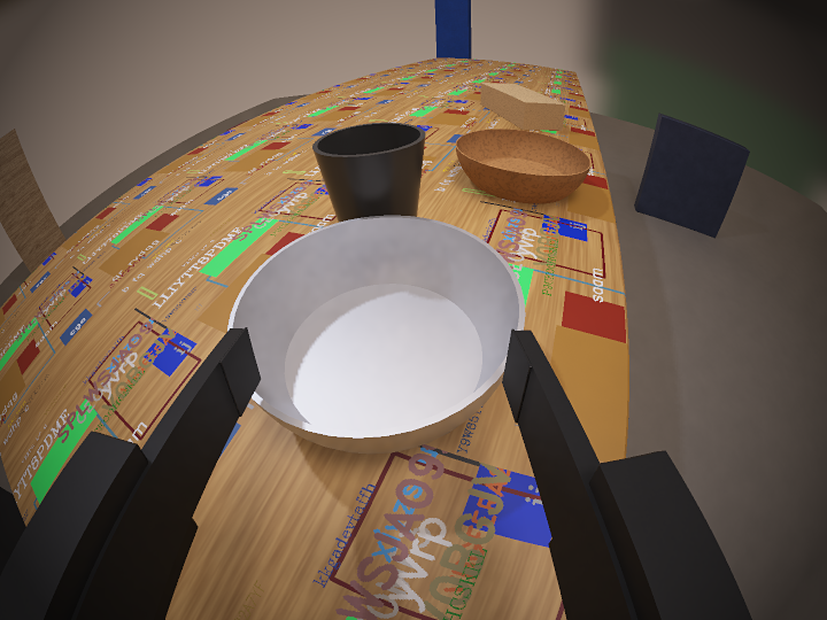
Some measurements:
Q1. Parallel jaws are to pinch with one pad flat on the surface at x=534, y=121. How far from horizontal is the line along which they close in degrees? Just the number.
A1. 0

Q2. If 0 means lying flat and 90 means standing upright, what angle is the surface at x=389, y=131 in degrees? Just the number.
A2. 82

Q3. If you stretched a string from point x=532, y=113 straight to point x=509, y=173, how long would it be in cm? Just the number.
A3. 26.2

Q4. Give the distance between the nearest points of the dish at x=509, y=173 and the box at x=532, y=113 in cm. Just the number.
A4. 12.7

